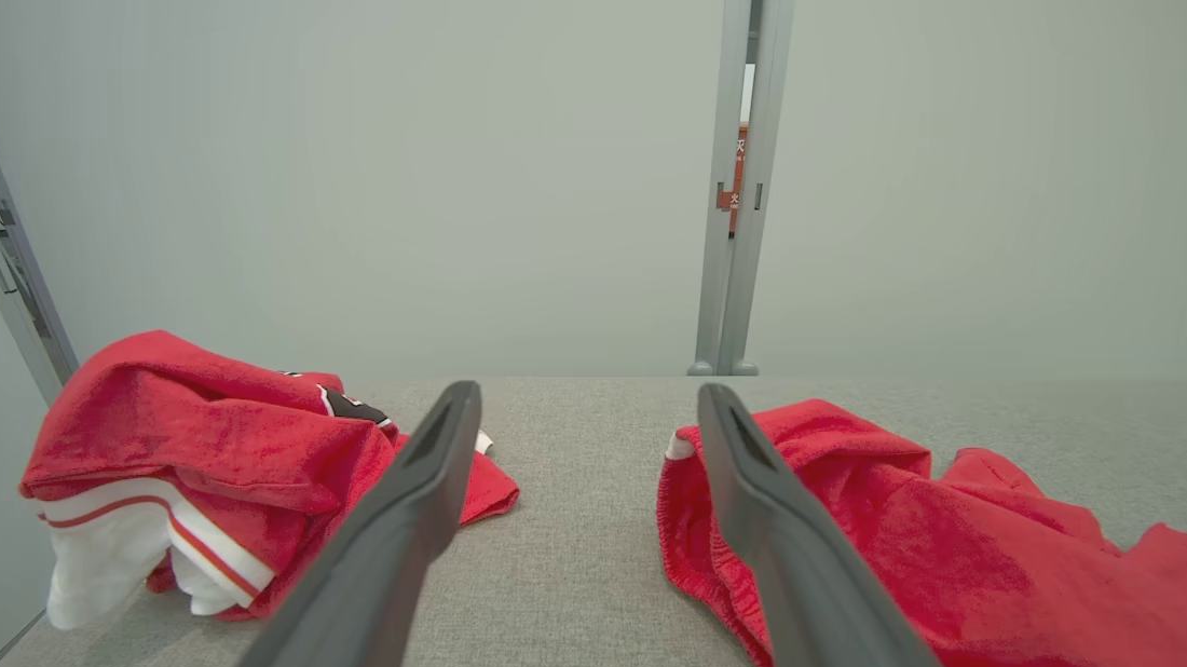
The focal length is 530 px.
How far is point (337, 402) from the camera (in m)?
0.279
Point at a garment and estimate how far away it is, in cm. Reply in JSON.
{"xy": [210, 457], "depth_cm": 21.4}
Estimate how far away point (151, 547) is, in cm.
23.7
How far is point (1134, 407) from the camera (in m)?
0.416
